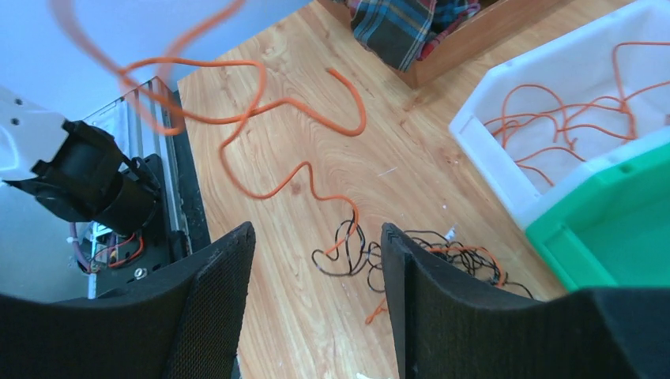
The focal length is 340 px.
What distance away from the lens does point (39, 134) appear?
29.9cm

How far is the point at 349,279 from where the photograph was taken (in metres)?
0.315

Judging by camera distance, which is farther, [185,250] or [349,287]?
[185,250]

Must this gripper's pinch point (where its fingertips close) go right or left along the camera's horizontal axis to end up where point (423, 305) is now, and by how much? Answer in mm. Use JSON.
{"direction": "right", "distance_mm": 28}

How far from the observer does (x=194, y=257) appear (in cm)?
10.0

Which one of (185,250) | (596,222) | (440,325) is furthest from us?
(185,250)

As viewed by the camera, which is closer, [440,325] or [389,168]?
[440,325]

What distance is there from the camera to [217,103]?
1.721 feet

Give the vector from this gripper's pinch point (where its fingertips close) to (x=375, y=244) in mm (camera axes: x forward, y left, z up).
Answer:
(176, -48, -35)

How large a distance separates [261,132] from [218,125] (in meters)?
0.082

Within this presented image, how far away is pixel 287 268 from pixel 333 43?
1.132 feet

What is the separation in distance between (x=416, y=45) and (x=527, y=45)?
0.489ft

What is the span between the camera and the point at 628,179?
211 mm

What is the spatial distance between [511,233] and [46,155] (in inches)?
16.45

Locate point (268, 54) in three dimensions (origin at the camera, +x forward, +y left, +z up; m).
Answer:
(0.548, 0.103, 0.216)

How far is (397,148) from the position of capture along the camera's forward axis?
0.372m

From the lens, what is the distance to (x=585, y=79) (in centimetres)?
31.3

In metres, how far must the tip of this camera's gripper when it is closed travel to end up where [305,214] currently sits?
0.219

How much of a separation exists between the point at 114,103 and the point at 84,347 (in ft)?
2.312

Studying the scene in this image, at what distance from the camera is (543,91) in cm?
30.8

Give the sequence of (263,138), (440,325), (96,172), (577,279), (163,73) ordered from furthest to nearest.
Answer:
1. (163,73)
2. (263,138)
3. (96,172)
4. (577,279)
5. (440,325)

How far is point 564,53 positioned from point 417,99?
0.495 feet

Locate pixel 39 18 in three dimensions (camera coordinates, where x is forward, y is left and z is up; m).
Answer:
(0.499, 0.433, 0.250)

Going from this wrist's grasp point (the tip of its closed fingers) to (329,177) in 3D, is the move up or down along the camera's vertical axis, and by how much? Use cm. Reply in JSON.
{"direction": "up", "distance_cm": 3.1}

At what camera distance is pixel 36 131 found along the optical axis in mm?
296

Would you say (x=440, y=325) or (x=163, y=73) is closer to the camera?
(x=440, y=325)

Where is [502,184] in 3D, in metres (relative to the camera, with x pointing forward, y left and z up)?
(0.276, -0.140, 0.003)
